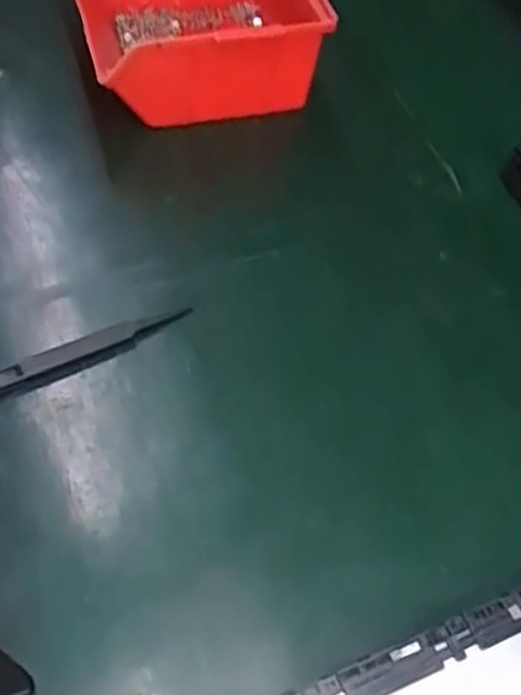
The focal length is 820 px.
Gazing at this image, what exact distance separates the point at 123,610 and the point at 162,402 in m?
0.089

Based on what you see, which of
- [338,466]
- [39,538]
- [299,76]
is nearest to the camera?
[39,538]

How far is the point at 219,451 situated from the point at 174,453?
0.064 ft

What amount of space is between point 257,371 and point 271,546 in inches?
3.14

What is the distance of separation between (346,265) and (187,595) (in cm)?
18.1

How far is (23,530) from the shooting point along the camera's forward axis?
0.324 meters

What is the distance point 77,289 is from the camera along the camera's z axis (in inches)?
15.24

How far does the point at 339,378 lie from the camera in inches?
15.04

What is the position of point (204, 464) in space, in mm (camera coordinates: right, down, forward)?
(-24, 49, 348)

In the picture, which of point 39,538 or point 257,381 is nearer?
point 39,538

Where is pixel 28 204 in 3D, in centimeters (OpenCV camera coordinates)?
(-12.0, -7.3, 41.3)

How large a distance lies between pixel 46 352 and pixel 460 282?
8.17 inches

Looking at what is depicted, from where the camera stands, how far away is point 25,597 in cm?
31.5

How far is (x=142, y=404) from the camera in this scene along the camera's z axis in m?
0.363

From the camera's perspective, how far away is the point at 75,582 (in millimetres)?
320

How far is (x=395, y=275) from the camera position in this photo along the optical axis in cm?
41.4

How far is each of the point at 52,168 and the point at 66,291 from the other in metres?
0.085

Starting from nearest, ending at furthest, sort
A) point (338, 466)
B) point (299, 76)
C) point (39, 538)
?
point (39, 538)
point (338, 466)
point (299, 76)

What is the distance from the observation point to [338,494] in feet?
1.154

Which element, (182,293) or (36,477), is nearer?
(36,477)

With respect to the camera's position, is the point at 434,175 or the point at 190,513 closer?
the point at 190,513

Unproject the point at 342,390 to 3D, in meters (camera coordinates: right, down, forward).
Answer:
(0.038, 0.019, 0.379)

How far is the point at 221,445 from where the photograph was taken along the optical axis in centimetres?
35.4
